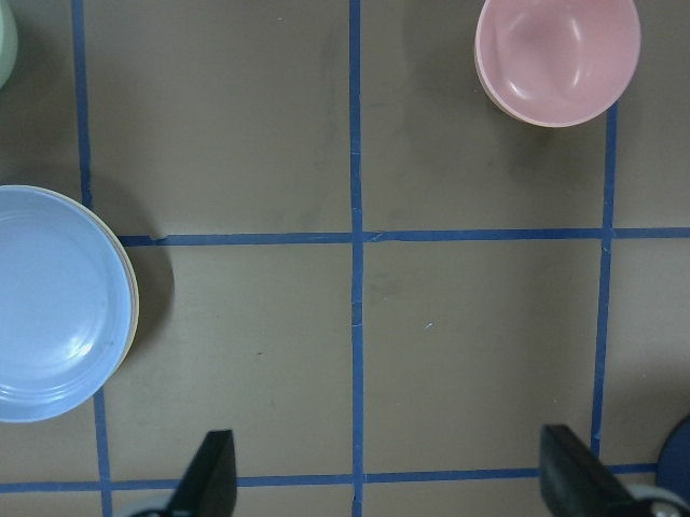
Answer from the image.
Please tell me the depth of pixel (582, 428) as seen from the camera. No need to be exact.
~497 millimeters.
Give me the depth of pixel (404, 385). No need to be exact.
~485 millimeters.
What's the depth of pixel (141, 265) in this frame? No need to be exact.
~467 millimeters.
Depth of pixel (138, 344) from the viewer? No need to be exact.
~475 millimeters.
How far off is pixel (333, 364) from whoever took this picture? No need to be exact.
~482 millimeters.
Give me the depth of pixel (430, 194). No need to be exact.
~468 millimeters.
